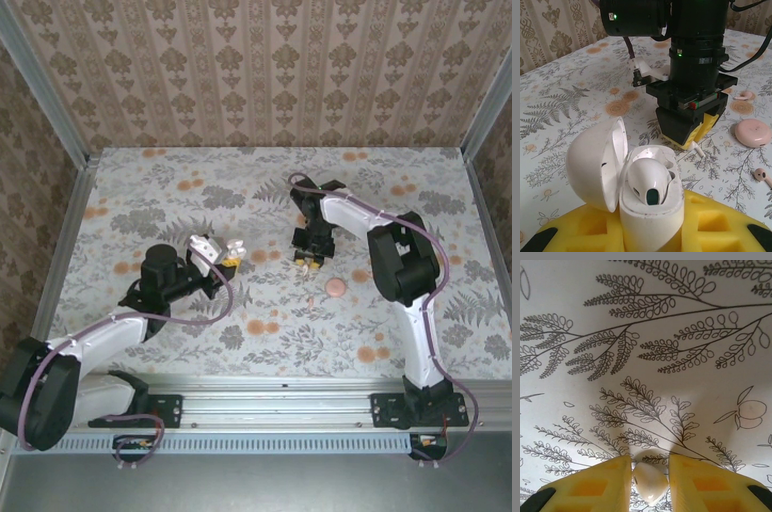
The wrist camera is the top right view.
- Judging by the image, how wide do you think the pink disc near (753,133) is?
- roughly 5.0 centimeters
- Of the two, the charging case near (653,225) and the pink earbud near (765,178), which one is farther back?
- the pink earbud
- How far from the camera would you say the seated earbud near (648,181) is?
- roughly 6.2 centimeters
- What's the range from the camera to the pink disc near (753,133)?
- roughly 30.4 centimeters
